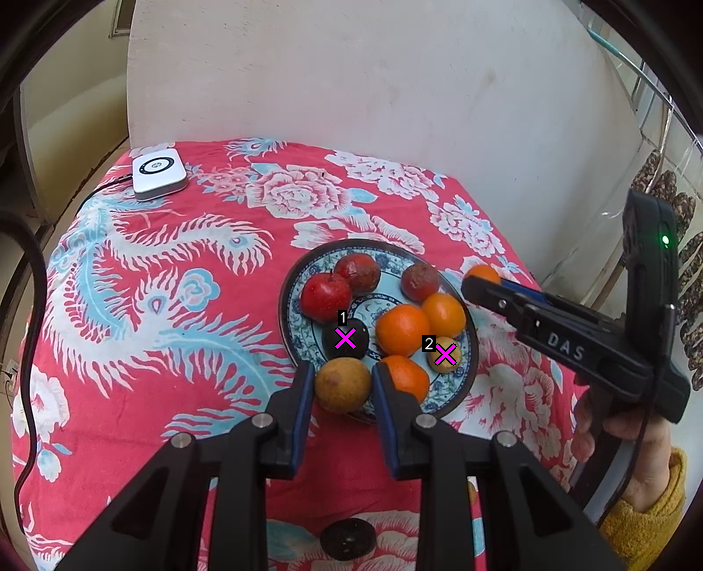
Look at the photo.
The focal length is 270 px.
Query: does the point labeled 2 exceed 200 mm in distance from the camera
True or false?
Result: false
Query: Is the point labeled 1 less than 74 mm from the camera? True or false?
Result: false
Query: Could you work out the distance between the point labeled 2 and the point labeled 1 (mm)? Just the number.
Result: 68
